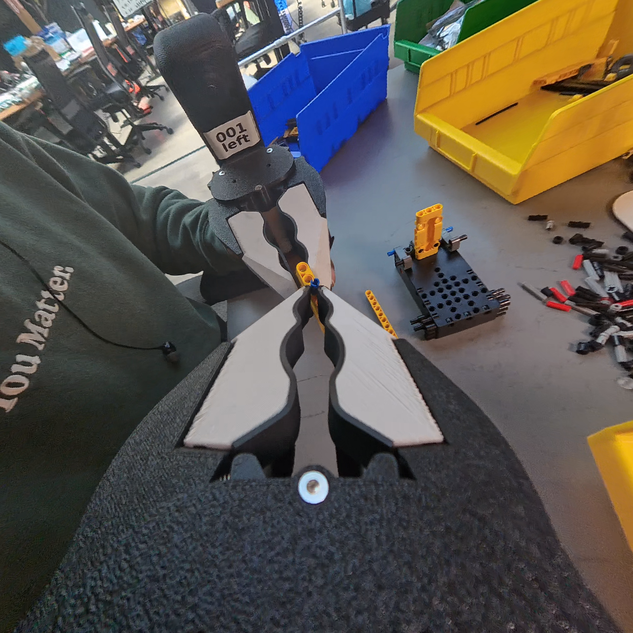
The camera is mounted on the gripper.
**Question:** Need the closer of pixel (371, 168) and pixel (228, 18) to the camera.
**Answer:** Pixel (371, 168)

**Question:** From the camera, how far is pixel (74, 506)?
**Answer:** 15.8 centimetres

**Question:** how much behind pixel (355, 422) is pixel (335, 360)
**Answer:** 3.8 centimetres

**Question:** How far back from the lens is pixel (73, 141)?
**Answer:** 265.4 centimetres

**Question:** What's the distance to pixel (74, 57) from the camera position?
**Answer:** 268.1 centimetres

